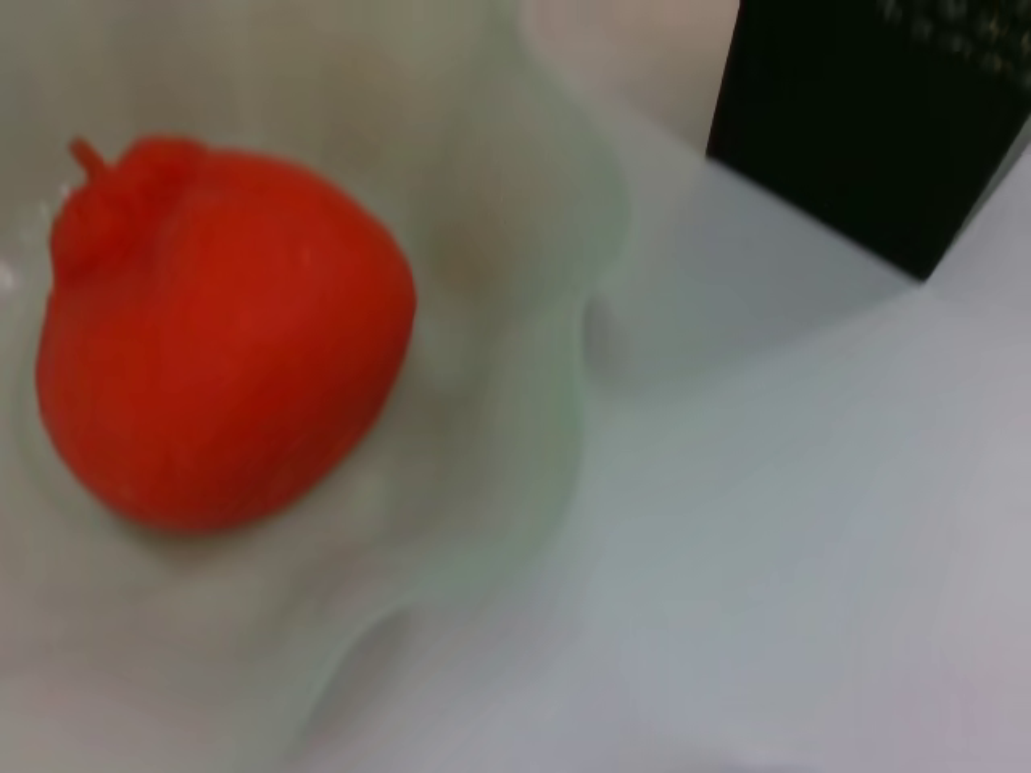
Prompt: With respect to the plate at pixel (532,453), what is the relative position of the orange at pixel (218,330) along the camera's left/right, up/down and forward/back axes?
A. left by 0.065 m, down by 0.029 m and back by 0.057 m
B. right by 0.065 m, down by 0.029 m and back by 0.057 m
C. left by 0.065 m, up by 0.029 m and back by 0.057 m
D. right by 0.065 m, up by 0.029 m and back by 0.057 m
Response: C

Prompt: Quick check: is the orange at pixel (218,330) too wide for fingers that open to 0.04 m?
A. Yes
B. No
Response: A

